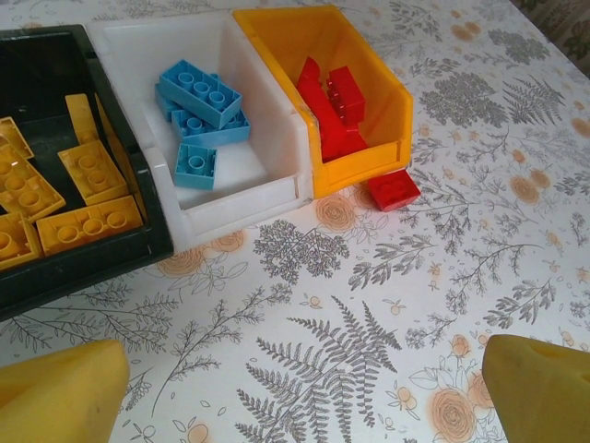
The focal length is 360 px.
How far is the table at pixel (369, 305) from where the picture was taken? 30.8 cm
What's the 3D distance the table at pixel (369, 305) to the spot at pixel (116, 229)? 20.9 cm
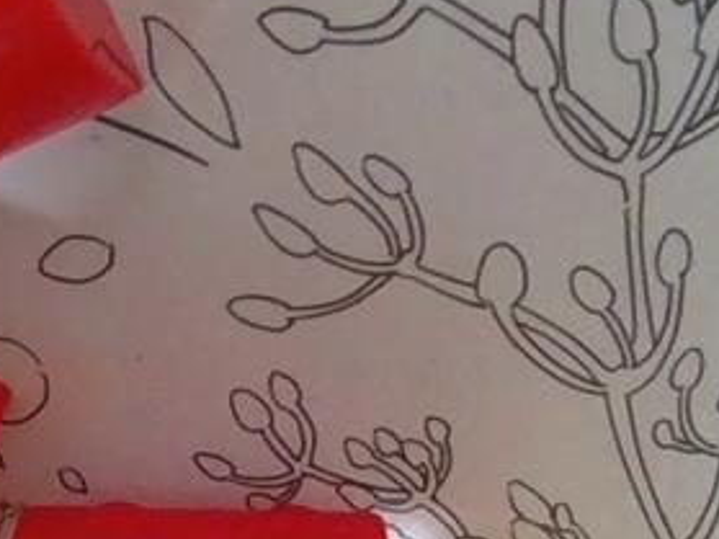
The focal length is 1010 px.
How far is the spot at pixel (302, 375) from where the picture was taken? 8.7 cm
What's the 3D distance the spot at pixel (542, 431) to the spot at pixel (411, 527)? 1.5 cm
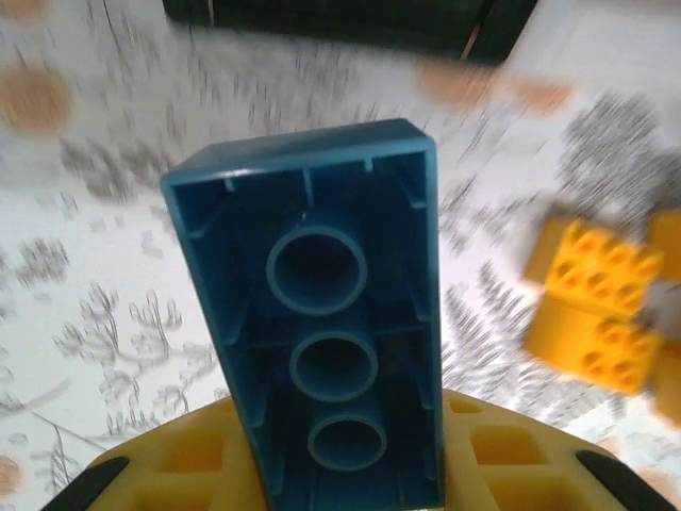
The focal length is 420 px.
How far is the spot at pixel (159, 141) from where the picture was taken? 17.0 cm
What's the 3D distance the blue lego at pixel (330, 319) to the black bin at pixel (352, 26)? 11.4 cm
